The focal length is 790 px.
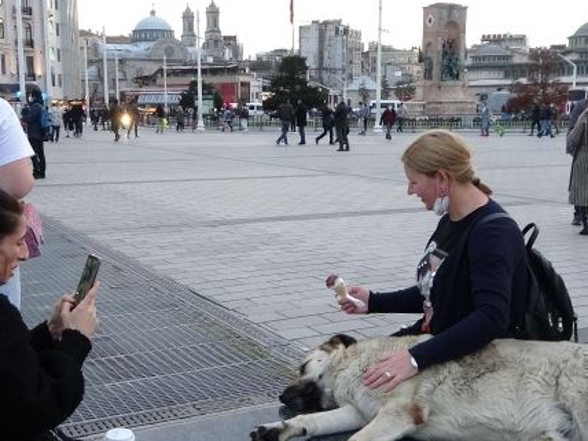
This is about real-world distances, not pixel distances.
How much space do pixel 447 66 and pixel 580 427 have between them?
51733 millimetres

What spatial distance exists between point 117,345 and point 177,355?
1.57ft

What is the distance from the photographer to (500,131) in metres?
39.5

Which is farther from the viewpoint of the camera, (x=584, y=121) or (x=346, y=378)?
(x=584, y=121)

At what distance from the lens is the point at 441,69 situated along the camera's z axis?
52.5 meters

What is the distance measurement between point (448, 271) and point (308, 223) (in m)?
7.03

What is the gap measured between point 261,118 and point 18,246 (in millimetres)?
52182

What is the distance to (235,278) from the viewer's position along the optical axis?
7217 millimetres

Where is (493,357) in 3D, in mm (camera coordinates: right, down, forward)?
(773, 533, 3086)

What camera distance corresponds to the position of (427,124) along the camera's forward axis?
4809 centimetres

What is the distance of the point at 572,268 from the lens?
7.86 meters

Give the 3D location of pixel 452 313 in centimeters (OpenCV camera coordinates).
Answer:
(67, 39, 336)

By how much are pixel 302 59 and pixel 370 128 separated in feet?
87.4

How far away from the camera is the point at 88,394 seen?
4314mm

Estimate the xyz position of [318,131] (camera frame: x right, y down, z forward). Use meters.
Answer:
(1.32, -4.93, 44.09)

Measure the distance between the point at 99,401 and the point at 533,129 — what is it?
1544 inches

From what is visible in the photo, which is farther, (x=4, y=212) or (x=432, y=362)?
(x=432, y=362)

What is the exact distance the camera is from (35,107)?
1622cm

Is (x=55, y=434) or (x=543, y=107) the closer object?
(x=55, y=434)

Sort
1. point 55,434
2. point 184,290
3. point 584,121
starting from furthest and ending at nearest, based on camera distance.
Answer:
1. point 584,121
2. point 184,290
3. point 55,434

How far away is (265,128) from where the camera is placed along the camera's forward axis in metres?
49.3

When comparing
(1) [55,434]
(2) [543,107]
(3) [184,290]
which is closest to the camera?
(1) [55,434]

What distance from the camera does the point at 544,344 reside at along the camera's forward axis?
3.12m
